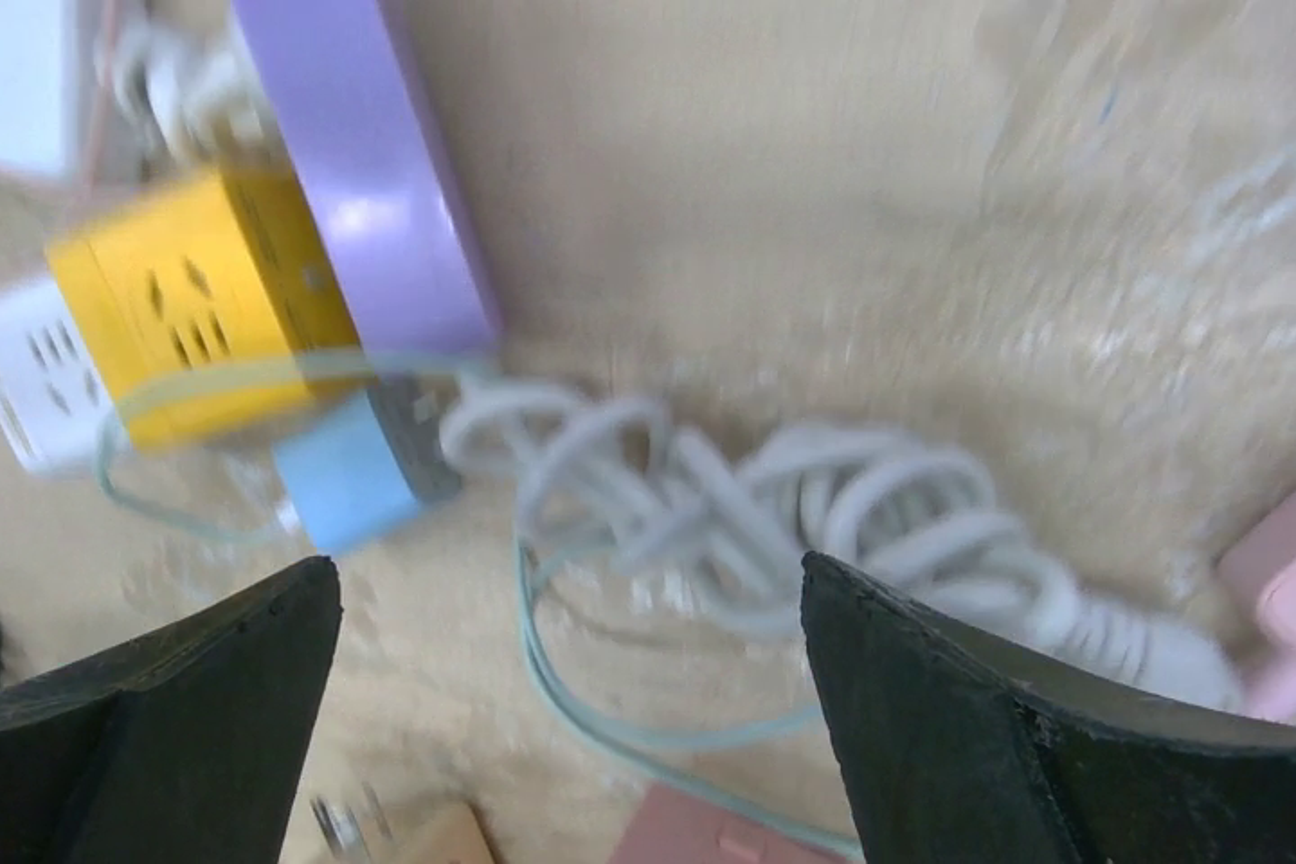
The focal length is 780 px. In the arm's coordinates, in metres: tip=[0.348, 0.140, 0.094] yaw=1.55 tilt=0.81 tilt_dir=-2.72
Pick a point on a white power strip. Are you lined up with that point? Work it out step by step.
White power strip: at (18, 333)
Spot straight below the gripper: (661, 523)
Offset right in the picture ≈ -0.177 m
Offset up in the picture ≈ 0.050 m
Picture right, in the arm's axes = (cos(yaw), sin(yaw)) = (cos(1.55), sin(1.55)) = (0.021, 1.000)
Picture up, in the arm's axes = (-sin(yaw), cos(yaw)) = (-1.000, 0.021)
Move = offset right · picture right + offset up · picture up = -0.177 · (0.021, 1.000) + 0.050 · (-1.000, 0.021) = (-0.054, -0.176) m
Target = tip + move = (0.348, 0.140) + (-0.054, -0.176) = (0.294, -0.036) m
Distance to move = √((-0.054)² + (-0.176)²) = 0.184 m
Lined up (within 0.02 m)? 0.184 ≥ 0.02, so no
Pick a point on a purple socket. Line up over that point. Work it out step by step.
Purple socket: at (330, 49)
Spot straight below the gripper: (661, 523)
Offset right in the picture ≈ -0.061 m
Offset up in the picture ≈ 0.110 m
Picture right, in the arm's axes = (cos(yaw), sin(yaw)) = (cos(1.55), sin(1.55)) = (0.021, 1.000)
Picture up, in the arm's axes = (-sin(yaw), cos(yaw)) = (-1.000, 0.021)
Move = offset right · picture right + offset up · picture up = -0.061 · (0.021, 1.000) + 0.110 · (-1.000, 0.021) = (-0.111, -0.059) m
Target = tip + move = (0.348, 0.140) + (-0.111, -0.059) = (0.237, 0.081) m
Distance to move = √((-0.111)² + (-0.059)²) = 0.126 m
Lined up to begin with (within 0.02 m)? 0.126 ≥ 0.02, so no
